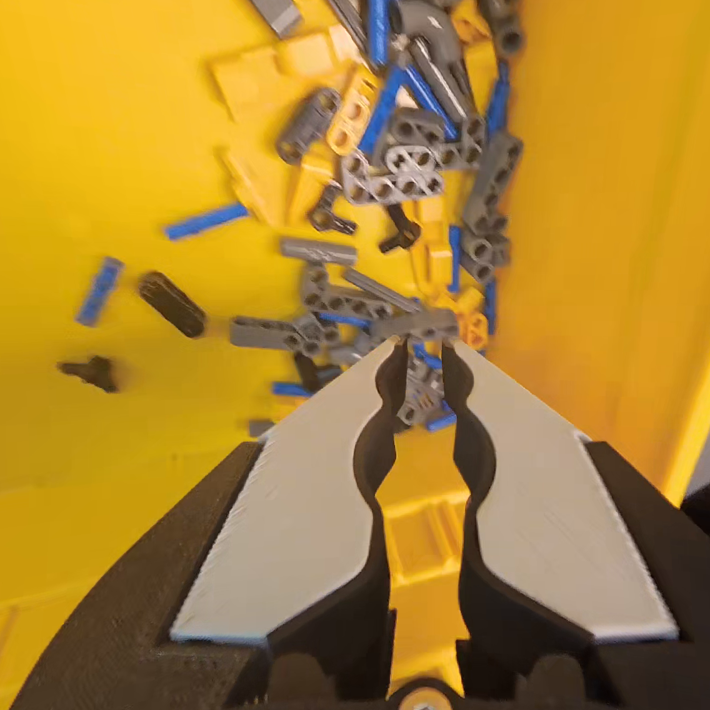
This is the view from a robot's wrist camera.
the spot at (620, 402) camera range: 0.124 meters.
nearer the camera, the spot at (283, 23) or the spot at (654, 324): The spot at (654, 324).
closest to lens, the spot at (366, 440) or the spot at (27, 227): The spot at (366, 440).
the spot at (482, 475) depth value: 0.091 meters.
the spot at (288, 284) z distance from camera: 0.178 meters.
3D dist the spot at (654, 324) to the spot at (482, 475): 0.057 meters.
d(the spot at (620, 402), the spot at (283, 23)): 0.129 meters.
